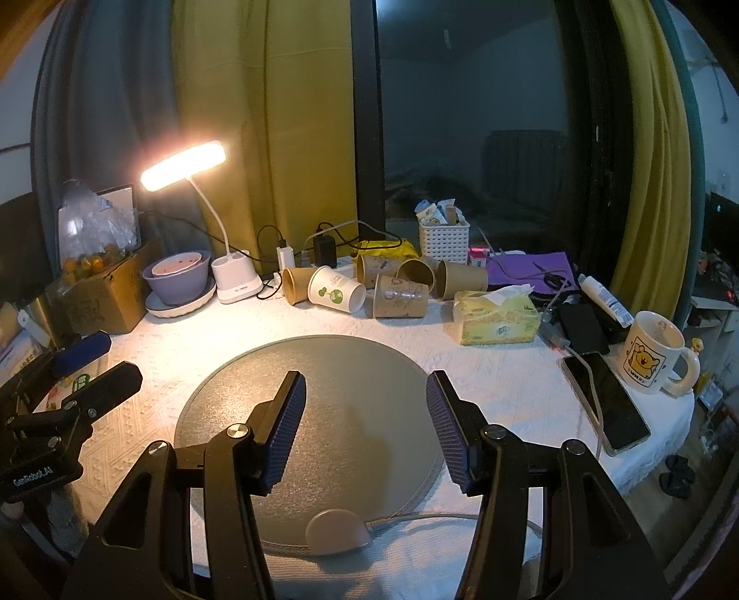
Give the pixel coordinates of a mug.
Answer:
(654, 353)

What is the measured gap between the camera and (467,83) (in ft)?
2.26

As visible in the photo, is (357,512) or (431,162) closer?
(357,512)

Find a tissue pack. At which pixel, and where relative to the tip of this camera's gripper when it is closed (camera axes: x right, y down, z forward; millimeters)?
(497, 319), offset (181, -12, 241)

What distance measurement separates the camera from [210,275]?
59.1 centimetres

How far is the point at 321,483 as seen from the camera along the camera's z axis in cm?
22.3

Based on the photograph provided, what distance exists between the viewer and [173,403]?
11.82 inches

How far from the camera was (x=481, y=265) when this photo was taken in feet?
1.84

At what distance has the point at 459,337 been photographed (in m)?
0.40

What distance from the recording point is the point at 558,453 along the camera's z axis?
0.06 metres

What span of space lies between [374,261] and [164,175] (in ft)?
1.50

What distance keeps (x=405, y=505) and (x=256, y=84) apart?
74.6 cm

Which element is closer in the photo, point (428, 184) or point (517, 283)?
point (517, 283)

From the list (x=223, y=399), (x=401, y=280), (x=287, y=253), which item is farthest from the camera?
(x=287, y=253)

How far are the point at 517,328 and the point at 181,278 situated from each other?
0.61m

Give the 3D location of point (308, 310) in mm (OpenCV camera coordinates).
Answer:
(-108, 16, 510)

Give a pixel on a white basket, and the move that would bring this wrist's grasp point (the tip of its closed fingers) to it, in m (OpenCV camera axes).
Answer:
[445, 238], offset (0.157, -0.166, 0.428)

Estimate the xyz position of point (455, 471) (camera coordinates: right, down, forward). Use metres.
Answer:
(0.027, 0.052, 0.073)

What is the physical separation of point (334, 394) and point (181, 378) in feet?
0.78

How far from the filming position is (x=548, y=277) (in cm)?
48.5

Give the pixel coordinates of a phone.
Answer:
[605,402]
